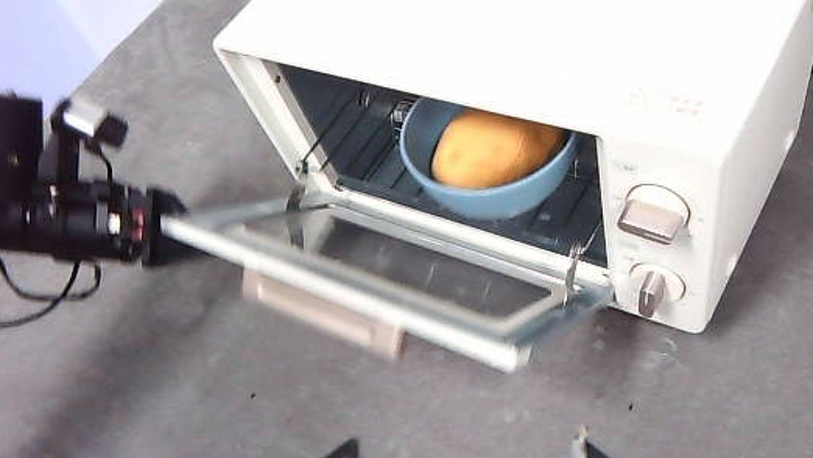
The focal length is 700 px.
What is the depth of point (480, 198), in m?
0.451
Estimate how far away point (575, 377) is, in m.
0.523
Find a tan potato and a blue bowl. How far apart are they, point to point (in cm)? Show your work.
Tan potato: at (488, 148), depth: about 45.0 cm
Blue bowl: at (494, 203), depth: about 45.6 cm
Difference in the image plane: about 3.4 cm
Depth difference = 45.6 - 45.0 = 0.6 cm
Total distance = sqrt(difference in the image plane^2 + depth difference^2) = sqrt(3.4^2 + 0.6^2) = 3.5 cm
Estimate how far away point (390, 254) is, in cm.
62.4
